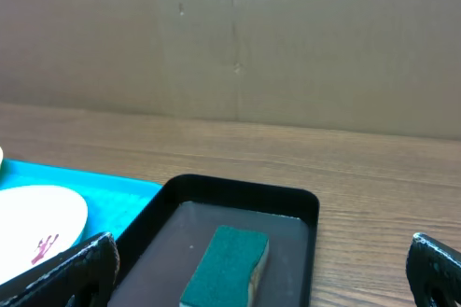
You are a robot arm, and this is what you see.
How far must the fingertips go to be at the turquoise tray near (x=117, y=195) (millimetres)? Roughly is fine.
Approximately 376 mm
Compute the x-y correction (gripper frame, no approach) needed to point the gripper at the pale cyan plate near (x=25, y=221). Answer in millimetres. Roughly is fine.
283 mm left and 169 mm down
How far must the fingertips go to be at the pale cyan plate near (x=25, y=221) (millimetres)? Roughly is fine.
Approximately 391 mm
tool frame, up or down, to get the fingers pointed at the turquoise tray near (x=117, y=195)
Down
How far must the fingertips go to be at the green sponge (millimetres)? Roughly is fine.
Approximately 186 mm
